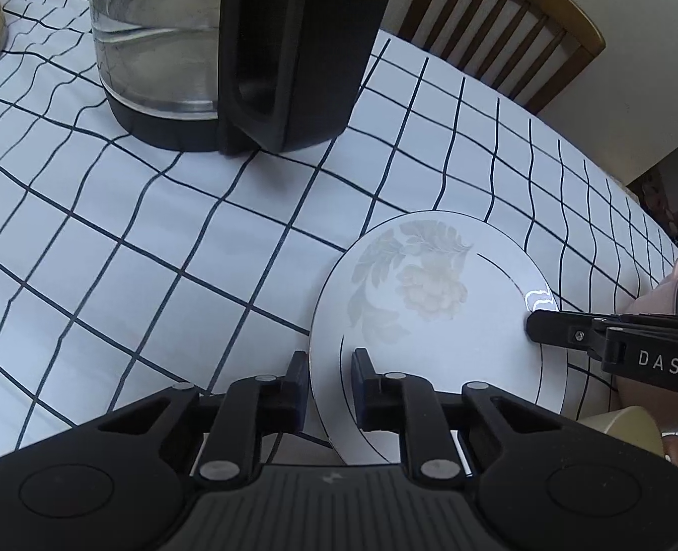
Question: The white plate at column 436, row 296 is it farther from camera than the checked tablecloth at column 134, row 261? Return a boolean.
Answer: True

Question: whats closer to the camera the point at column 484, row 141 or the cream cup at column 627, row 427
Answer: cream cup at column 627, row 427

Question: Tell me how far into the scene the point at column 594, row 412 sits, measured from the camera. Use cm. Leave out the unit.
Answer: 21.6

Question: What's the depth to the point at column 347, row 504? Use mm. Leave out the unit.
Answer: 52

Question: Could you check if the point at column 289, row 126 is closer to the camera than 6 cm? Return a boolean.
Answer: False

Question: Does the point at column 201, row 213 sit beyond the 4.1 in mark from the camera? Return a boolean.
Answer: True

